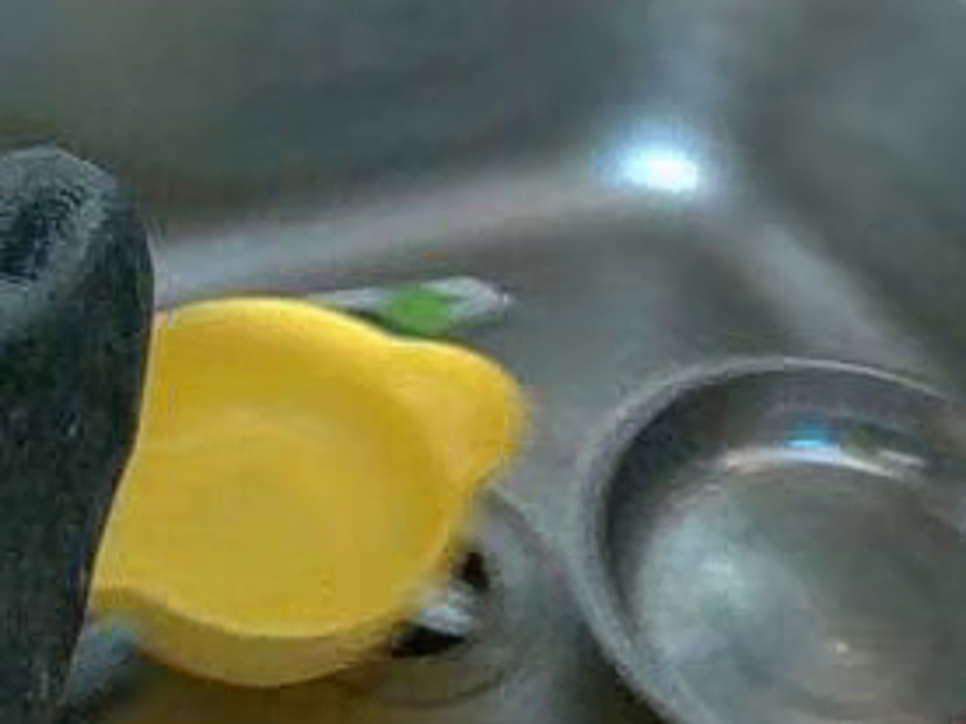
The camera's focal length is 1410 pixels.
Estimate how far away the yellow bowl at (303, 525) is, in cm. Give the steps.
Physical span ≈ 10.5 cm
Opposite edges: (263, 687), (356, 314)
Span in the image = √((356 − 263)² + (687 − 314)²) = 384 px
Distance from the camera = focal length × physical span / span in the image = 1410 × 10.5 / 384 = 38.6 cm
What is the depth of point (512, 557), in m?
0.424
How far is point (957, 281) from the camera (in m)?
0.460
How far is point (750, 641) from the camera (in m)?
0.406
